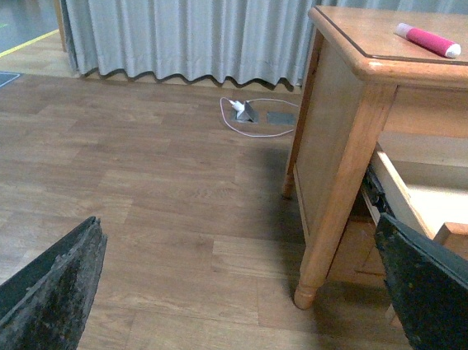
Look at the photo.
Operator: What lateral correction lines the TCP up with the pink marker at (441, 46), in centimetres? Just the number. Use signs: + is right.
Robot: +26.6
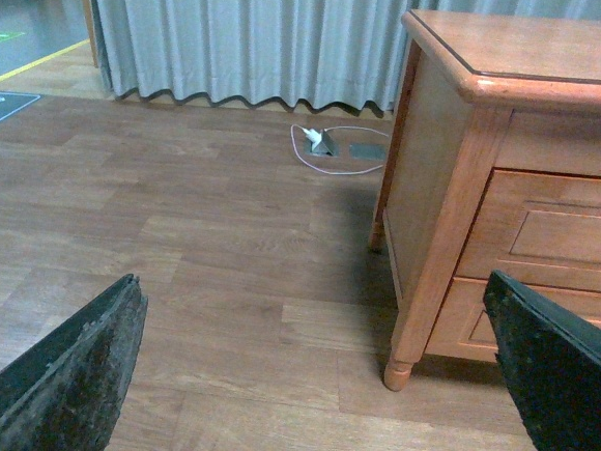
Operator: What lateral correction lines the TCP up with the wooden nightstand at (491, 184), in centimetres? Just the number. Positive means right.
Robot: +22.7
